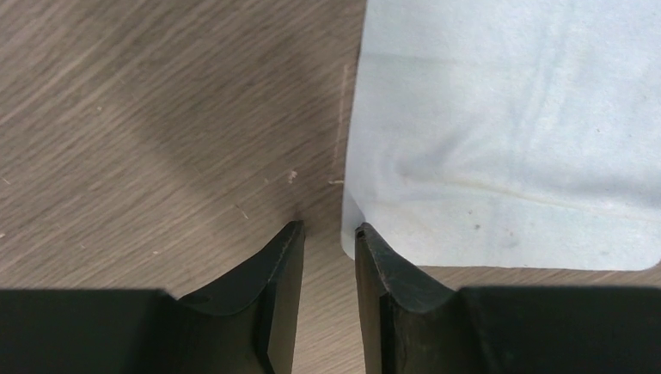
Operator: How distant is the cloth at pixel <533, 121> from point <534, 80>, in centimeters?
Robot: 1.5
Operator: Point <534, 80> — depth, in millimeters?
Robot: 127
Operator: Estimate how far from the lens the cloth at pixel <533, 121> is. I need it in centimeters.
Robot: 13.3
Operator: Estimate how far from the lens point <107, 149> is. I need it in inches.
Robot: 5.5
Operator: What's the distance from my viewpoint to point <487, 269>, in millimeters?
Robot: 157
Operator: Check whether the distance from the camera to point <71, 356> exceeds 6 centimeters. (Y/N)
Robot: N
